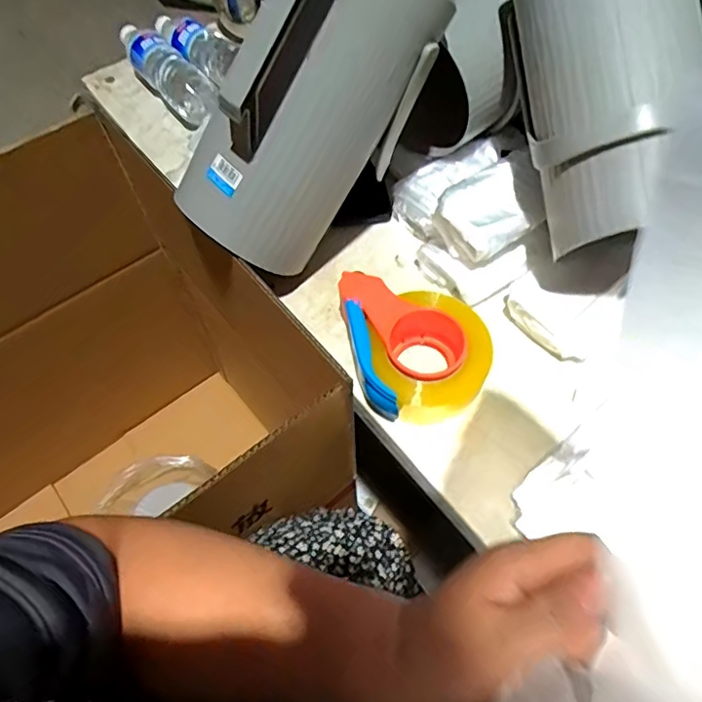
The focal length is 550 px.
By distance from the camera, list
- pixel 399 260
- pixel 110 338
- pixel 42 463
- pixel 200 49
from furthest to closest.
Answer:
1. pixel 42 463
2. pixel 110 338
3. pixel 200 49
4. pixel 399 260

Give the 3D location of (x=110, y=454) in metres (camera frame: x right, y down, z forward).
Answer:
(-0.532, 0.230, 1.216)

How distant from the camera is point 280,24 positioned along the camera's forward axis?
0.423 m

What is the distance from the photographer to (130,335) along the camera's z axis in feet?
3.457

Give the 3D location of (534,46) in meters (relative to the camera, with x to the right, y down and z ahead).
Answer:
(0.178, -0.295, 0.533)

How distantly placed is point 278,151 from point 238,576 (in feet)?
1.200

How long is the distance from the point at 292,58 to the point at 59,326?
2.187ft

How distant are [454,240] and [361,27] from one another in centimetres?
22.7

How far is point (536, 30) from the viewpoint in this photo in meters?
0.524

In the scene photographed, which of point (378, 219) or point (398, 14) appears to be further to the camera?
point (378, 219)

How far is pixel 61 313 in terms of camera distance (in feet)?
2.958

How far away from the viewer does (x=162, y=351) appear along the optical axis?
114.6cm

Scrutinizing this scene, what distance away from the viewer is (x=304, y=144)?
1.645 ft

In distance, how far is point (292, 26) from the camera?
445 millimetres

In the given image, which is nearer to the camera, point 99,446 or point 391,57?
point 391,57

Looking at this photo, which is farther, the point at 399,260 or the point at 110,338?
the point at 110,338

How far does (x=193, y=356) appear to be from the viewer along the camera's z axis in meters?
1.205

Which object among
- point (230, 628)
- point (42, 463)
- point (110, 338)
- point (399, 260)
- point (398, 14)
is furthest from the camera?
point (42, 463)

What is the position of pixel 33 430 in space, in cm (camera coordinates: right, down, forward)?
(-63.4, 15.9, 109.8)

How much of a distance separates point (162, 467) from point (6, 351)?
0.364 m

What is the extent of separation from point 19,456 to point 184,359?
0.382 metres

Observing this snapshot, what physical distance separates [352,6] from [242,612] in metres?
0.451

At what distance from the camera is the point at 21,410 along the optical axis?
41.28 inches
